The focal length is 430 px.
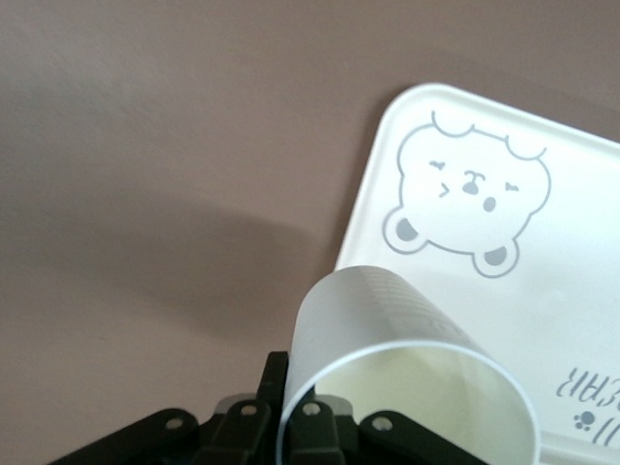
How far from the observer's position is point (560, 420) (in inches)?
11.84

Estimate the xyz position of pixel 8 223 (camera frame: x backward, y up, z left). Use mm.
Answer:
(-258, 5, 181)

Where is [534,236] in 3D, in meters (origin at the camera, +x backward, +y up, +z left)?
(-0.276, -0.003, -0.147)

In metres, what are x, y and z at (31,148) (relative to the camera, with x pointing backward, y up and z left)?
(-0.252, 0.049, 0.163)

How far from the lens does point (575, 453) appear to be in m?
0.305

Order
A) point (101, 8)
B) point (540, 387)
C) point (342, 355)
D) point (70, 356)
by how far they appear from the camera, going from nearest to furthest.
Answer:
point (342, 355), point (101, 8), point (70, 356), point (540, 387)

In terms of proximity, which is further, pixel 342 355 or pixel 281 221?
pixel 281 221

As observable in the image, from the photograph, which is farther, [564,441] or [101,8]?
[564,441]

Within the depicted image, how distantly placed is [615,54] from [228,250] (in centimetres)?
27.0

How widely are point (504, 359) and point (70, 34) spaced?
33.8 centimetres

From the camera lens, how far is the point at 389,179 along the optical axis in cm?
26.3

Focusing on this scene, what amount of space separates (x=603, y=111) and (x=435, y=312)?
20.0 cm

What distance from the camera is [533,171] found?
269 mm

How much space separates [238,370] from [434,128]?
0.651 feet

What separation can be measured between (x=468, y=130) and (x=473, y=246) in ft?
0.242

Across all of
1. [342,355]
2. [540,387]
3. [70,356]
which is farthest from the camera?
[540,387]

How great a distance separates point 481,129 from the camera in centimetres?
26.2

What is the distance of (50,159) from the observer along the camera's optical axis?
25.3 cm

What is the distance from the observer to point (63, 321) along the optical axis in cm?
27.0

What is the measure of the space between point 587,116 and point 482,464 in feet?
0.831

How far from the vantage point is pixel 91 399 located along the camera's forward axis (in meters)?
0.280

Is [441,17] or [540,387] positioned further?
[540,387]

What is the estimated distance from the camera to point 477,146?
0.864 feet
